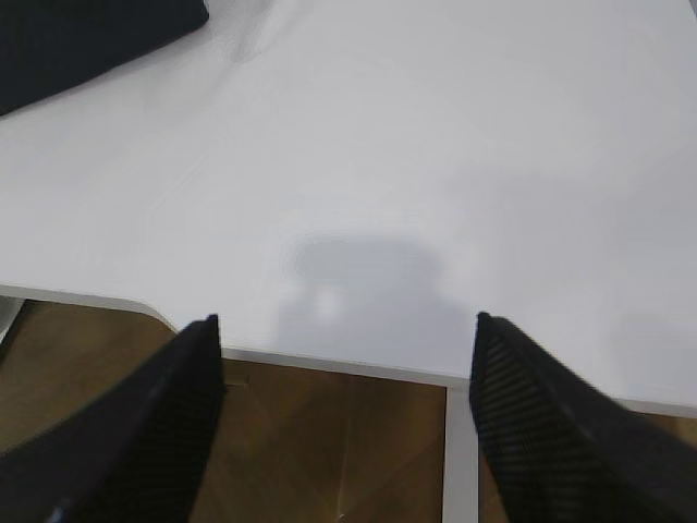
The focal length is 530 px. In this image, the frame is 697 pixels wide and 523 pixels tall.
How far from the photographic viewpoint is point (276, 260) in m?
0.392

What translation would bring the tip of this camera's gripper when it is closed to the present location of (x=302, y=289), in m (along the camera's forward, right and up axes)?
(0.259, -0.034, -0.008)

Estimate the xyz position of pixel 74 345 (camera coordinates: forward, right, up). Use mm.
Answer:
(1289, -661, -249)

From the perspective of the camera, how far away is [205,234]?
0.404m

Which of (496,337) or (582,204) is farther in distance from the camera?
(582,204)

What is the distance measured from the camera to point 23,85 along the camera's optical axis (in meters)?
0.461

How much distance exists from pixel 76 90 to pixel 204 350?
46.9cm

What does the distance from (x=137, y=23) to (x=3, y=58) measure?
113mm

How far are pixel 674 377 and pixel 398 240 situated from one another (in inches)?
8.03

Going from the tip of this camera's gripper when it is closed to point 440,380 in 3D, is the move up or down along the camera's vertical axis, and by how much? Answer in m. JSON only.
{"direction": "down", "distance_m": 0.067}

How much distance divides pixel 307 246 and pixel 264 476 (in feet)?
2.932

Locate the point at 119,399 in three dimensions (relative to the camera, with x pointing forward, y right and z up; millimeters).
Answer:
(84, -36, -25)

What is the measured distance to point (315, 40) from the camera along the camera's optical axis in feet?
1.759

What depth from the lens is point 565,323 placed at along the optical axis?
37.0 centimetres

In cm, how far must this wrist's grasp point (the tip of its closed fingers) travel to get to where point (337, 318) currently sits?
24.8

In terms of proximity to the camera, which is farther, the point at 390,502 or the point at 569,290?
the point at 390,502

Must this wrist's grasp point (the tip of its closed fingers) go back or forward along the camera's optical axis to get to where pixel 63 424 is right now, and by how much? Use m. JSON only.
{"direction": "back", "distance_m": 0.043}

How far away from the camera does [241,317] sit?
367mm

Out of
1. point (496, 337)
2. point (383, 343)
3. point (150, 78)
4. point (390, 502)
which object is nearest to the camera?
point (496, 337)

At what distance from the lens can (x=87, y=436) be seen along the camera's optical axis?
0.074 meters

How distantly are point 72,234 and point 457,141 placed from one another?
1.041ft

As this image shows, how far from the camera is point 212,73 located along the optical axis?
19.86 inches

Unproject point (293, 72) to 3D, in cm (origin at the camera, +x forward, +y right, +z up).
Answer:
(50.8, -5.4, 16.0)

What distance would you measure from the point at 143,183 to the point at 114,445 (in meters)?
0.389

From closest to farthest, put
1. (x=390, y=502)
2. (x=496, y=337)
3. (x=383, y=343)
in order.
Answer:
(x=496, y=337) → (x=383, y=343) → (x=390, y=502)

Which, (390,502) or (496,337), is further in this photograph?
(390,502)

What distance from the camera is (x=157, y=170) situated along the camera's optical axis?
0.438 meters
